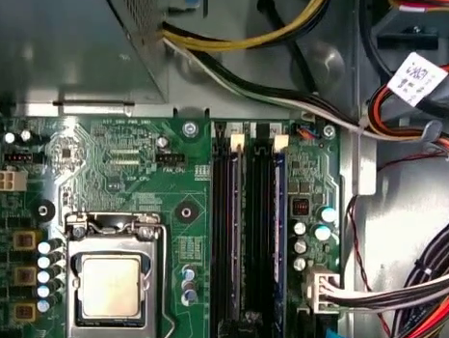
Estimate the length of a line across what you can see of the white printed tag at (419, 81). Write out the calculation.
Real size ≈ 1.3 cm
Opposite edges: (400, 67), (432, 91)
Size in the image = √((432 − 400)² + (91 − 67)²) = 40 px
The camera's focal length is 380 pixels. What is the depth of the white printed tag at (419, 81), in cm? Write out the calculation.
Distance = focal length × real size ÷ size in the image = 380 × 1.3 ÷ 40 = 12.3 cm
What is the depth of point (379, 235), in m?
0.22
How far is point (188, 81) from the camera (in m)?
0.21
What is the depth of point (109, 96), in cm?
19.3
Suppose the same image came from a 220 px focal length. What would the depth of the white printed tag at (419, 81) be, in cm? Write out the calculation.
Distance = focal length × real size ÷ size in the image = 220 × 1.3 ÷ 40 = 7.2 cm
